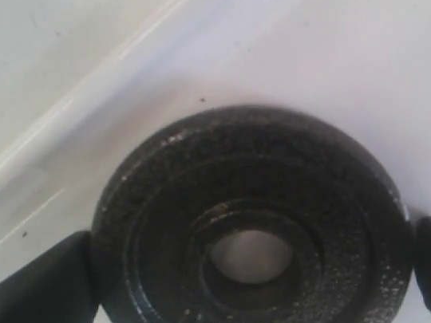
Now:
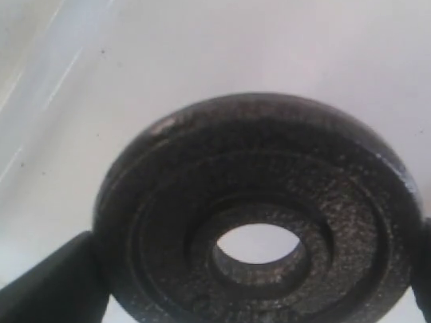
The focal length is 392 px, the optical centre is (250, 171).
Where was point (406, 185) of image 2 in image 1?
moved
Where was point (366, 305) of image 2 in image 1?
moved
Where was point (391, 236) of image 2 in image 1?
moved
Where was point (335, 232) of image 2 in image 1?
moved
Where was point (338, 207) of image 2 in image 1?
moved
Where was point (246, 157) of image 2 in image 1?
moved
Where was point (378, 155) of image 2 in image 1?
moved
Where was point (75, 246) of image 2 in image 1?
on the gripper
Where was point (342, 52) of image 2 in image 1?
out of view
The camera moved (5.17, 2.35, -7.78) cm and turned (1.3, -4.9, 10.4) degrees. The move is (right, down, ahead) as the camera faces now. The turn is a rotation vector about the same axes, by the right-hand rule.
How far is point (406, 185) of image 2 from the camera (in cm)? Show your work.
In image 1: it moved, so can't triangulate
Depth by eye: about 9.2 cm
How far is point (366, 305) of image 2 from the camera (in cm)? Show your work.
In image 1: it moved, so can't triangulate
Depth by eye: about 10.0 cm
